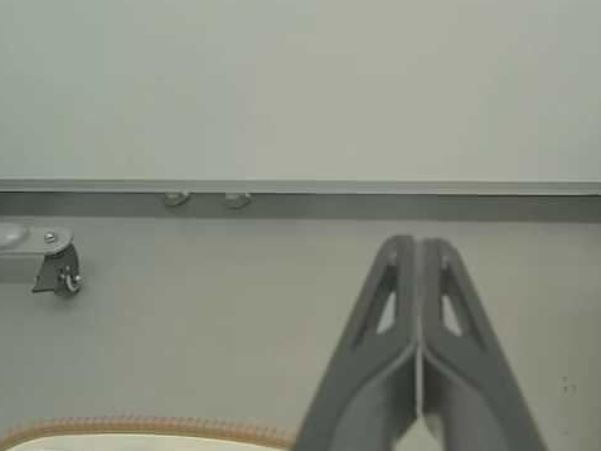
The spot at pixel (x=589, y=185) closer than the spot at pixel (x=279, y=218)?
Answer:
Yes
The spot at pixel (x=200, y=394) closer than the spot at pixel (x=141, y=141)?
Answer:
Yes
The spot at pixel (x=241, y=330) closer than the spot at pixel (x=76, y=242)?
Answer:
Yes
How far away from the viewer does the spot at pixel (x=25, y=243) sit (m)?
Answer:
0.805 meters
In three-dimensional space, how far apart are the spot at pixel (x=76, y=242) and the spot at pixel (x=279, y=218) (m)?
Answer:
0.282 meters
